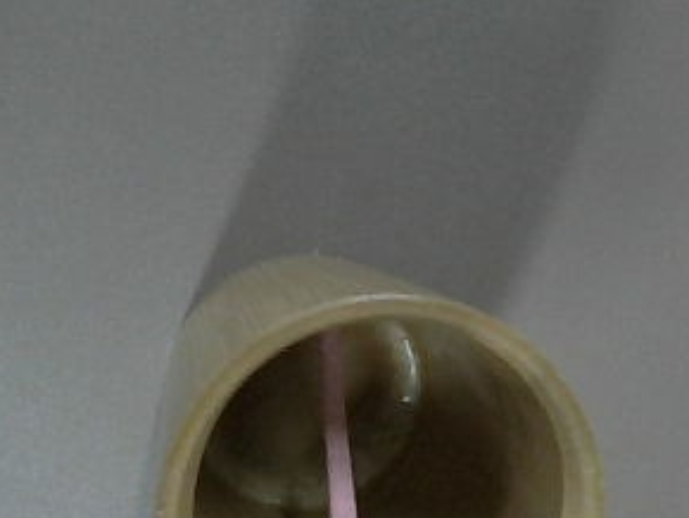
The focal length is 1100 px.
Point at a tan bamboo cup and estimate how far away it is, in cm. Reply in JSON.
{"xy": [236, 504], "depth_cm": 29.9}
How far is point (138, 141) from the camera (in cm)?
30.3
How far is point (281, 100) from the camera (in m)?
0.307
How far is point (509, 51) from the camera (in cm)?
31.3
